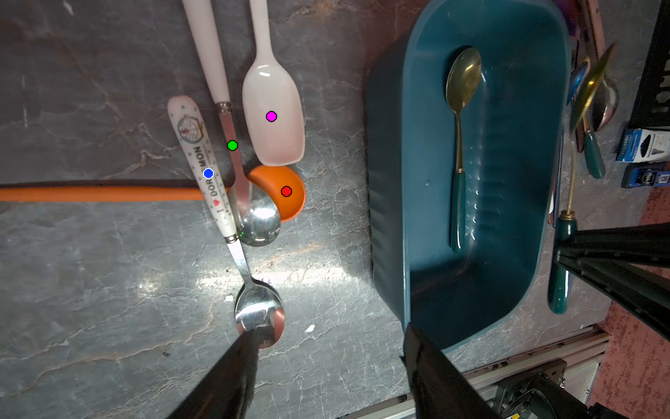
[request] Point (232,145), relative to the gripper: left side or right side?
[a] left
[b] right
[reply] a
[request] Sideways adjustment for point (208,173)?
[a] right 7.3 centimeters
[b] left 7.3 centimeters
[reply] b
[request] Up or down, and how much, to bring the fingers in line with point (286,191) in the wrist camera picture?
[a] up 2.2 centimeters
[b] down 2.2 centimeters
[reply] a
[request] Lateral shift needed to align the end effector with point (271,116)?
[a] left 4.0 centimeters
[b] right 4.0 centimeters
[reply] a
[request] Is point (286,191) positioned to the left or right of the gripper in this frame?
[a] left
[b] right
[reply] a
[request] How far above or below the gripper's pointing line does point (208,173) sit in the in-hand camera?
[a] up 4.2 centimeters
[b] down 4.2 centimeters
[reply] a
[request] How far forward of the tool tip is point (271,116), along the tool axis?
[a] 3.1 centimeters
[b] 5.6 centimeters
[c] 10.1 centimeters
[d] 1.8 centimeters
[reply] c
